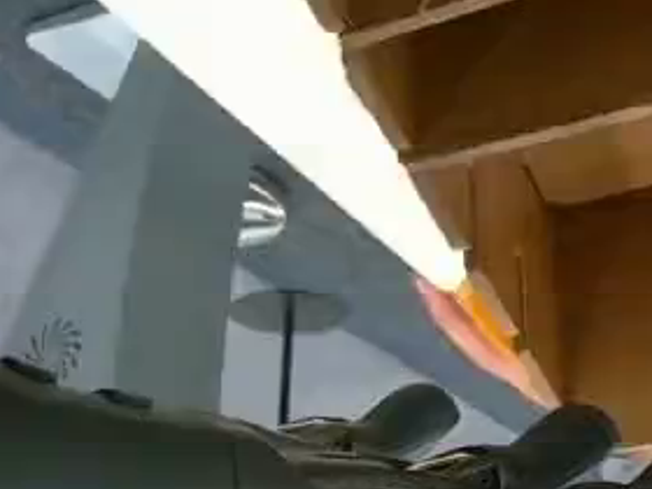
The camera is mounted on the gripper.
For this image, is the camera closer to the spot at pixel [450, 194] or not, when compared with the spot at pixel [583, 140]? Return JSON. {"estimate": true}
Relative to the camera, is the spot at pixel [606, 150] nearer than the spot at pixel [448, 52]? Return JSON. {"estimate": false}
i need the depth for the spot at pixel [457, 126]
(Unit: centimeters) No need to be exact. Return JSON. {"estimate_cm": 18}
